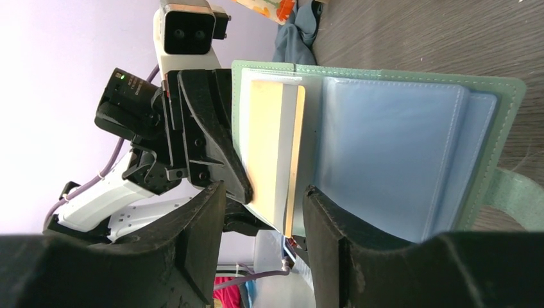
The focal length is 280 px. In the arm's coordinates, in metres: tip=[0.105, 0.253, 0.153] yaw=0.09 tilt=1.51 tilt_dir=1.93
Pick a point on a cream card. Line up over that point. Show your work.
Cream card: pixel (273, 147)
Spot straight below the gripper: (478, 205)
Gap right in the picture: about 0.004 m
Gap up in the picture: about 0.025 m
Picture right, in the arm's axes = (cos(yaw), sin(yaw)) = (cos(0.09), sin(0.09)) = (0.996, 0.090)
Picture up, in the arm's axes = (-sin(yaw), cos(yaw)) = (-0.090, 0.996)
Move = gap right * picture right + gap up * picture up = 0.004 * (0.996, 0.090) + 0.025 * (-0.090, 0.996) = (0.002, 0.025) m
New position = tip + move = (0.105, 0.253) + (0.002, 0.025) = (0.107, 0.278) m
Distance to move = sqrt(0.002^2 + 0.025^2) = 0.025 m
Already lined up (within 0.02 m)? 0.025 >= 0.02, so no
